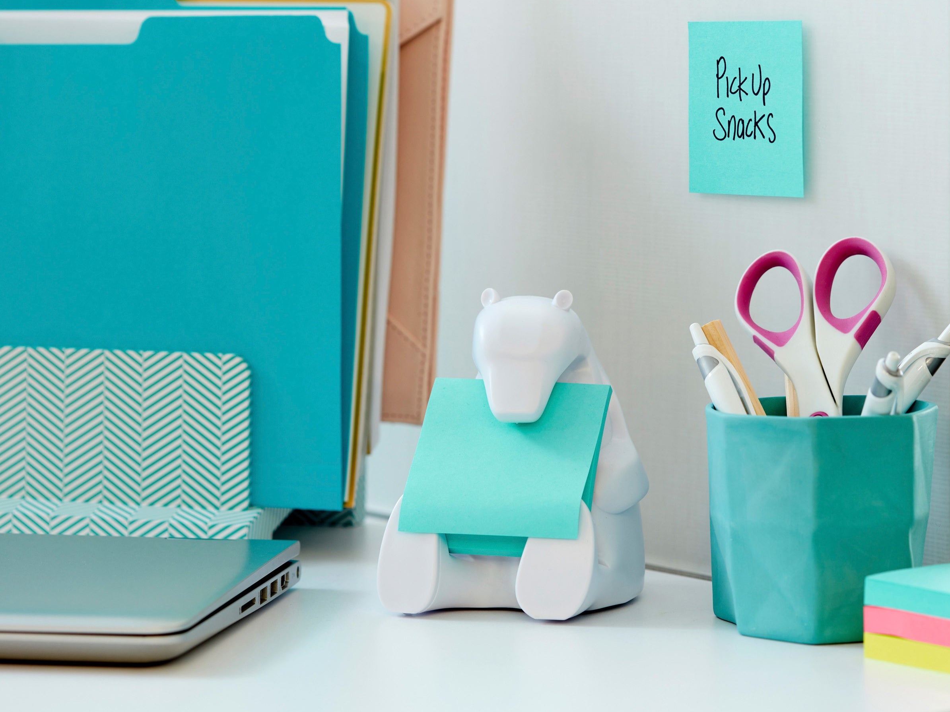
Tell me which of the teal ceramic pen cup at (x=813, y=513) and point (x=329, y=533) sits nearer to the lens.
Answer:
The teal ceramic pen cup at (x=813, y=513) is in front.
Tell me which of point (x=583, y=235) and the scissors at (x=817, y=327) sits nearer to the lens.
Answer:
The scissors at (x=817, y=327) is in front.
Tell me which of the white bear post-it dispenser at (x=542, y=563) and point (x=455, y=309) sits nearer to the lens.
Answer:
The white bear post-it dispenser at (x=542, y=563) is in front.
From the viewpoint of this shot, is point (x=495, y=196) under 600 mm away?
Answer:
no
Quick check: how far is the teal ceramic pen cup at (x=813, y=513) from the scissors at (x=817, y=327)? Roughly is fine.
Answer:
They're about 0.09 m apart.
